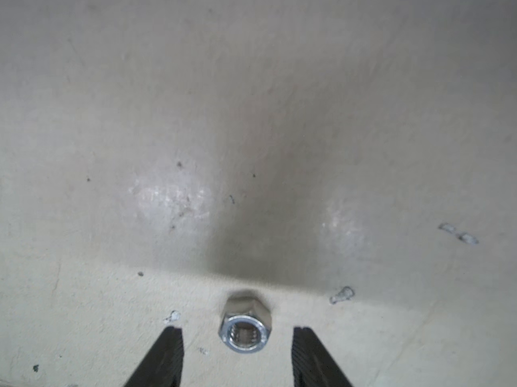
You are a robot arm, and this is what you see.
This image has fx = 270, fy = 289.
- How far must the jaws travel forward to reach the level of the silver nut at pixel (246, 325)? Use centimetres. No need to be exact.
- The silver nut at pixel (246, 325) is 2 cm ahead.
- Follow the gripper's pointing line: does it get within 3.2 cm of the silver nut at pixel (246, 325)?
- yes
